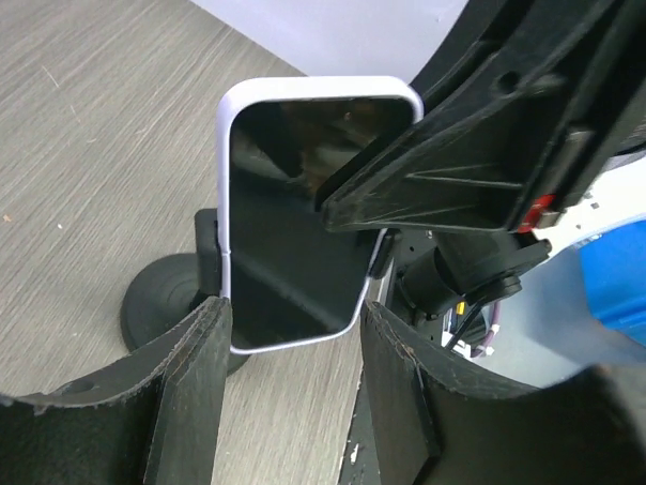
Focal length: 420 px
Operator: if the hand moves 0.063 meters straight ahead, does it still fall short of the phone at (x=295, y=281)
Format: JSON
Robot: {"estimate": false}
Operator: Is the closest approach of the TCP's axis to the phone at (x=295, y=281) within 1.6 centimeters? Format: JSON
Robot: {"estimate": false}
